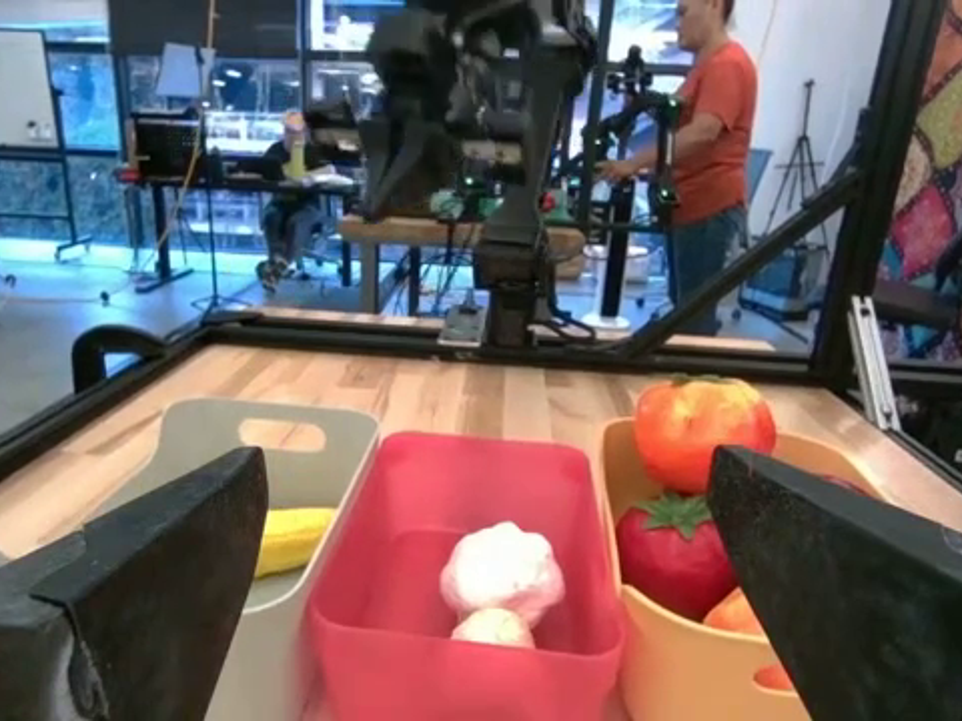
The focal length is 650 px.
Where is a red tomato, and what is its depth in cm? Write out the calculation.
Location: (700, 413)
Edge pixels: (641, 460), (757, 392)
Apparent size = sqrt((757 - 641)^2 + (460 - 392)^2) = 134 px
Actual size ≈ 7.1 cm
Distance = focal length * actual size / apparent size = 650 * 7.1 / 134 = 34.4 cm
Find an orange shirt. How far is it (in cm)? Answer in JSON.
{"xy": [718, 89], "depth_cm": 216.3}
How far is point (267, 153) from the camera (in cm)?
375.6
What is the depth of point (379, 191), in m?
0.460
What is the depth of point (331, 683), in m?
0.259
